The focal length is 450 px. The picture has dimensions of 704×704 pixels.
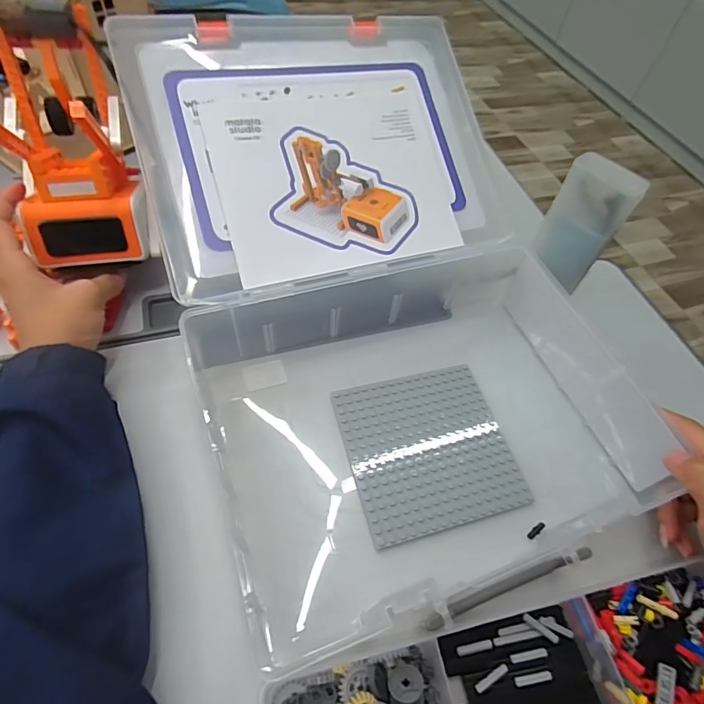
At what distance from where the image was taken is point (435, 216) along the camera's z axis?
40.1 cm

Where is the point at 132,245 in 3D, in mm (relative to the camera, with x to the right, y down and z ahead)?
(-182, -89, 377)

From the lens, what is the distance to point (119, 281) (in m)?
0.388

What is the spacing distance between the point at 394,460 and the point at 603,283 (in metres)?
0.361

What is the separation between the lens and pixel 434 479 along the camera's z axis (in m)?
0.339

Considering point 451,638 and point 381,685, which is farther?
point 451,638

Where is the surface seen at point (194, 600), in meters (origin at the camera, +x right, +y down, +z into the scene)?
(-0.101, 0.159, 0.290)

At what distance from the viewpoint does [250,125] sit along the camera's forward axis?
372 mm

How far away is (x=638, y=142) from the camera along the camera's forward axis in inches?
67.48

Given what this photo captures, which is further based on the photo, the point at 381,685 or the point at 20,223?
the point at 20,223

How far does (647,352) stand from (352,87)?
41.4 centimetres

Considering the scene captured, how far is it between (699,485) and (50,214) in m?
0.498

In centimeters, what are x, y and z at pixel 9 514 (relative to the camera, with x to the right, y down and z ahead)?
(-19.3, 9.2, 25.8)

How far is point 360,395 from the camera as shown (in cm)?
37.4

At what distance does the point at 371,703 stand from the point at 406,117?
44.5 centimetres

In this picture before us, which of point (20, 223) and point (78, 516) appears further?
point (20, 223)

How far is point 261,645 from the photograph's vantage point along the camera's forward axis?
0.278m

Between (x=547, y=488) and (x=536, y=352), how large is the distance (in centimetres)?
13.2

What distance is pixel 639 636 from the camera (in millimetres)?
273

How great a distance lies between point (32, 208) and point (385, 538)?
0.364m

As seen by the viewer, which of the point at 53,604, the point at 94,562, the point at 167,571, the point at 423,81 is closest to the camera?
the point at 53,604

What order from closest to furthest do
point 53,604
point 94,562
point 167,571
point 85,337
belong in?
point 53,604 < point 94,562 < point 167,571 < point 85,337

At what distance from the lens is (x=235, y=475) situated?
33.4 cm
